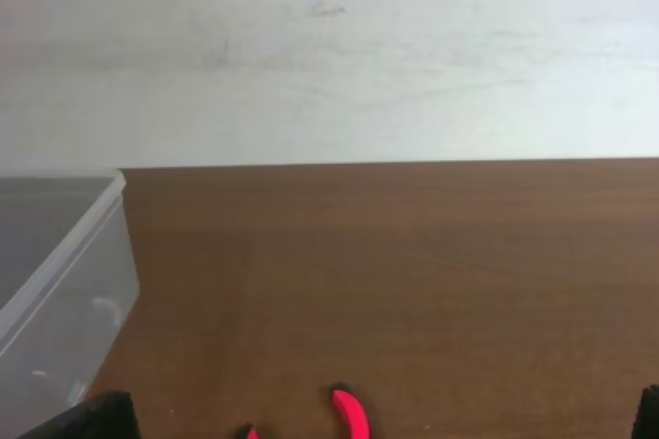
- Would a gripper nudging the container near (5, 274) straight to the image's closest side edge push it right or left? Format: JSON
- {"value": "left"}
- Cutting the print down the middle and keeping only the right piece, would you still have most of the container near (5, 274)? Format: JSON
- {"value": "no"}
